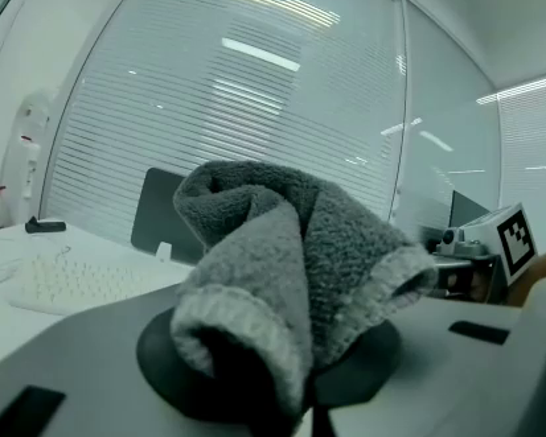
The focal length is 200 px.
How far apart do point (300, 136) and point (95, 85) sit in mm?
717

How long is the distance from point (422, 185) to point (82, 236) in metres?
1.286

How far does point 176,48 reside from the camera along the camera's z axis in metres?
0.456

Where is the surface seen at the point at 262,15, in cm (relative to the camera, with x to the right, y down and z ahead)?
(-3.1, -74.0, 49.7)

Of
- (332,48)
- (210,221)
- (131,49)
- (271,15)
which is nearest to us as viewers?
(210,221)

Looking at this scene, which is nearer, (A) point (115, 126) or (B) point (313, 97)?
(A) point (115, 126)

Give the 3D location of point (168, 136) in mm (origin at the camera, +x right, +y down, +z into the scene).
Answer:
(-315, -236, 517)

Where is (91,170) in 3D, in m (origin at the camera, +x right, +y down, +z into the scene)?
(-0.560, -0.120, 0.471)

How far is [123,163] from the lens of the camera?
0.496 meters

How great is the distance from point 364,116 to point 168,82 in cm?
71.8

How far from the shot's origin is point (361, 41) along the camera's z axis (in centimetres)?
61.3

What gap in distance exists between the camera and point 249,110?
22.14 inches

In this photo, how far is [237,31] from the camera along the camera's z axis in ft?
1.613

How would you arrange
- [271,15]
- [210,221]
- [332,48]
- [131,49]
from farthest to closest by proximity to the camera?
[332,48] → [271,15] → [131,49] → [210,221]

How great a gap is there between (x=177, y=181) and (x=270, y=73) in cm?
46.7

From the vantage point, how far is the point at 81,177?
465mm

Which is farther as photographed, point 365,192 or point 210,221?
point 365,192

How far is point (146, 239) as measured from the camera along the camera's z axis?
518 millimetres

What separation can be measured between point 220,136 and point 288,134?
224 mm

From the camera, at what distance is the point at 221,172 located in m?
0.100

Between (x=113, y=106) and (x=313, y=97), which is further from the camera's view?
(x=313, y=97)

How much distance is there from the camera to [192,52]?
0.473 metres

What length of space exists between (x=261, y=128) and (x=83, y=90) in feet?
2.036
